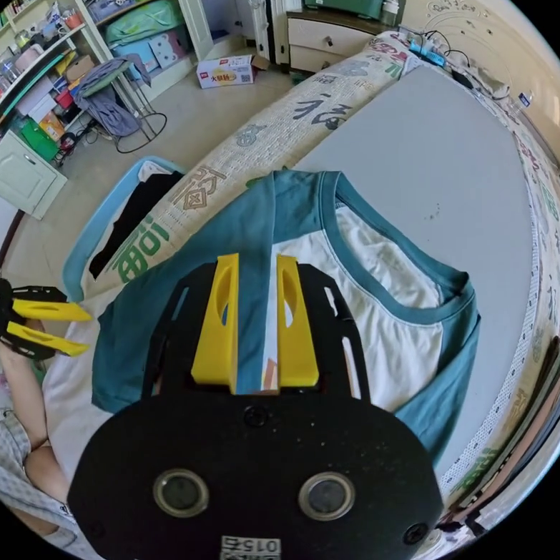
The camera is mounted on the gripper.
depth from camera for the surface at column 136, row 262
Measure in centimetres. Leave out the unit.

28.5

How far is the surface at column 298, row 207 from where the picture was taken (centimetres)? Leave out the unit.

25.6

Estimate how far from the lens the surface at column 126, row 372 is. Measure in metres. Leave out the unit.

0.214

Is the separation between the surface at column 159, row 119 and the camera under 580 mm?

no

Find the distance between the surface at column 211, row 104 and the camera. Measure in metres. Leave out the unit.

1.109

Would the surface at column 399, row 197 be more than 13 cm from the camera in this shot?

yes

